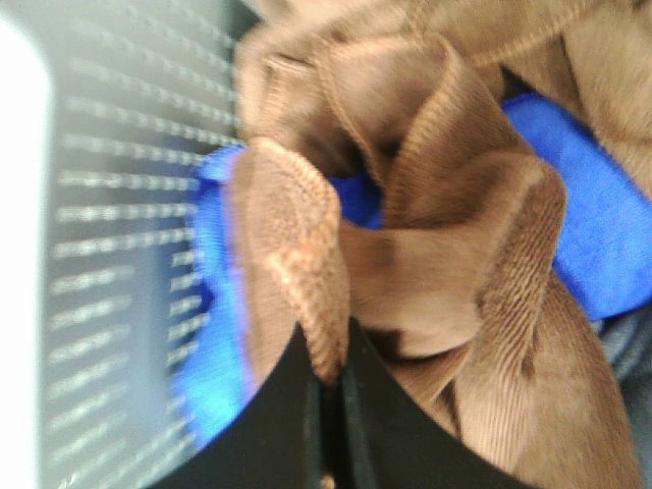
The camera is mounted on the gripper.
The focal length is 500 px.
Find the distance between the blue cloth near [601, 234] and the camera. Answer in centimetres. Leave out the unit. 18.3
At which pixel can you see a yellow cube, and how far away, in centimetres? not in frame
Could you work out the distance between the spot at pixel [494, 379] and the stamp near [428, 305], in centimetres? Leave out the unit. no stamp in view
